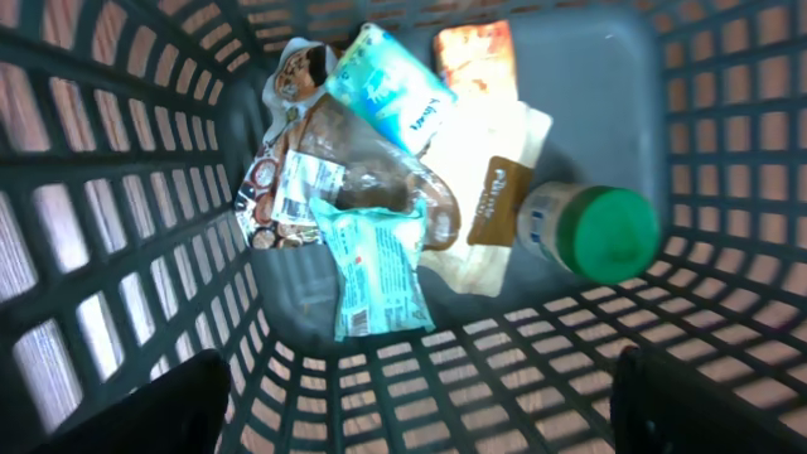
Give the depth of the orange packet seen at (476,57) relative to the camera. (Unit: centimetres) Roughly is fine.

29 centimetres.

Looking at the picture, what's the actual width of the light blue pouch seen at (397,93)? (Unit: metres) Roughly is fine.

0.05 metres.

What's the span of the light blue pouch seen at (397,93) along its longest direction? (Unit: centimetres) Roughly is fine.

7 centimetres.

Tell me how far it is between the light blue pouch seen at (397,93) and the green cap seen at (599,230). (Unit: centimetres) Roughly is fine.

16 centimetres.

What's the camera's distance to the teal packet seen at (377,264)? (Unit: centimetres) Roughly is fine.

28 centimetres.

